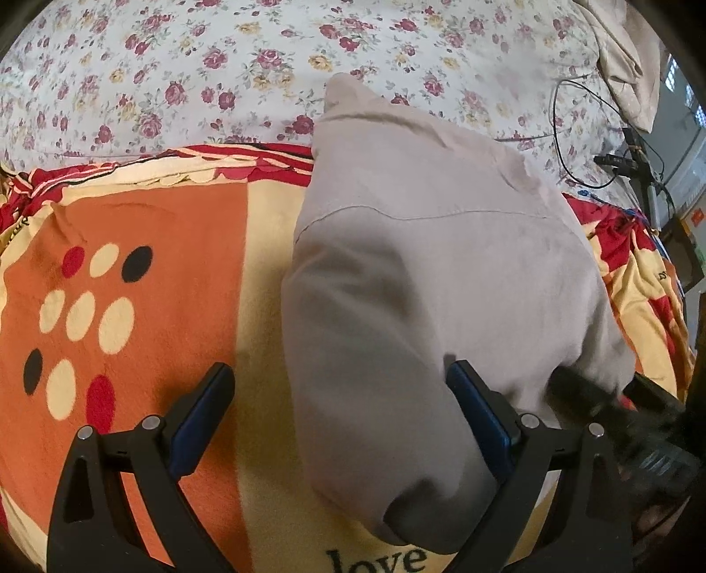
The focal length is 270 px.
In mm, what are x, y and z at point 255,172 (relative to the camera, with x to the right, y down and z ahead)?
(-83, -114, 241)

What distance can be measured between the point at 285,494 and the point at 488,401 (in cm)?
9.5

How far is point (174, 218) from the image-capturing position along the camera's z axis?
18.5 cm

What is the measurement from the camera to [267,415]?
4.62 inches

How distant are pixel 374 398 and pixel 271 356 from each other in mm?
70

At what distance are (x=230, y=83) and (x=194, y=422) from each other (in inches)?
12.07

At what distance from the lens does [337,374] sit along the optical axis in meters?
0.092

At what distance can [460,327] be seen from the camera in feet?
0.422

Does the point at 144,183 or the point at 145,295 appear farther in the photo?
the point at 144,183

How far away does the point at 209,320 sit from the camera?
0.458 feet

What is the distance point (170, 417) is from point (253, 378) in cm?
5.9

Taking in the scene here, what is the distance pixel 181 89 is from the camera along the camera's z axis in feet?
0.662

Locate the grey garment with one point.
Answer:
(433, 282)

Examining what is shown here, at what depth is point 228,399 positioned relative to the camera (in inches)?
4.00

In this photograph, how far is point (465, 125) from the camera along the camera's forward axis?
0.904 feet

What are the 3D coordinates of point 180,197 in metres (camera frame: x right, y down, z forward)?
(-0.143, -0.082, 0.204)

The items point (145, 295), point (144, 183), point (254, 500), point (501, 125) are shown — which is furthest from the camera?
point (501, 125)

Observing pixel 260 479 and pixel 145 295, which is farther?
pixel 145 295

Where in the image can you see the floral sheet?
[221, 66]
